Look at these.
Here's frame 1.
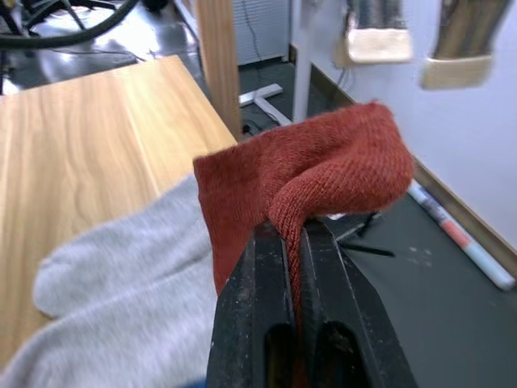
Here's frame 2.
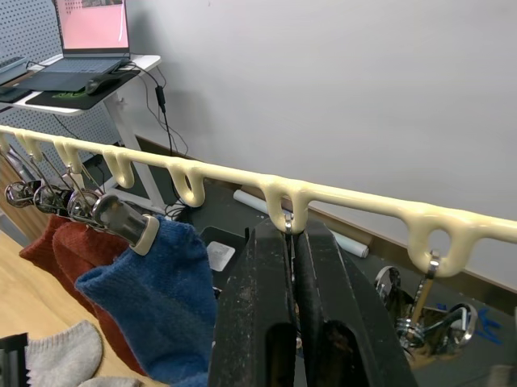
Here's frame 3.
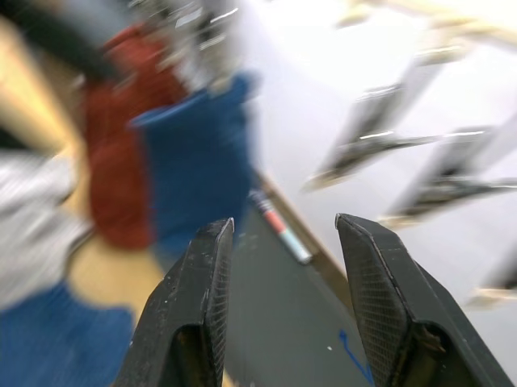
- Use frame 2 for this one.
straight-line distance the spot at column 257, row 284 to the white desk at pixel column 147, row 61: 1.140 m
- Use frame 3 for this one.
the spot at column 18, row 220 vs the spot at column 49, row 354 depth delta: 0.049 m
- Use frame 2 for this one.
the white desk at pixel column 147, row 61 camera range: 1.043 m
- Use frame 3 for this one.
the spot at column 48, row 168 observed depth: 0.297 m
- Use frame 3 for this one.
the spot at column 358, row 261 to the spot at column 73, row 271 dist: 0.259 m
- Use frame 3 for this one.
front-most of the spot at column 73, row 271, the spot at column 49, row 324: The spot at column 49, row 324
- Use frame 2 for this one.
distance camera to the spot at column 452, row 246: 0.075 m
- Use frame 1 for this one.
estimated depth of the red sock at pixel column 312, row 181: 0.084 m
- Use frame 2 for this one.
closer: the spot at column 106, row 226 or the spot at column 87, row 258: The spot at column 106, row 226
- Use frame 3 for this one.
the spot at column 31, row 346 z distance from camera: 0.212 m
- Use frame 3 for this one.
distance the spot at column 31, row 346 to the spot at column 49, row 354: 0.013 m
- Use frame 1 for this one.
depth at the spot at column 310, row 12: 0.970 m
